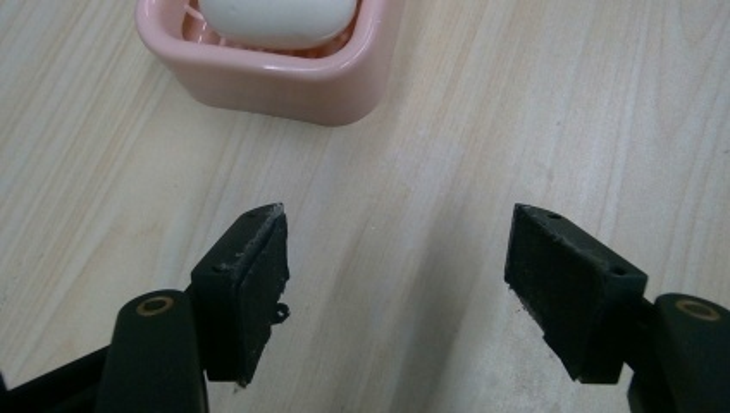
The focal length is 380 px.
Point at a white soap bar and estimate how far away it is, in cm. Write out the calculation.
Location: (284, 24)
Edge pixels: (210, 24), (346, 24)
Size in pixels = 346 - 210 = 136 px
Real size ≈ 4.3 cm
Depth = focal length × real size / size in pixels = 380 × 4.3 / 136 = 12.0 cm
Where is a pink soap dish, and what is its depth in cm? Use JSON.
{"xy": [321, 85], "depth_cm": 12.0}
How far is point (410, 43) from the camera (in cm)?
15.2
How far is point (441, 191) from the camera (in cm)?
14.0
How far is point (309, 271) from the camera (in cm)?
13.7
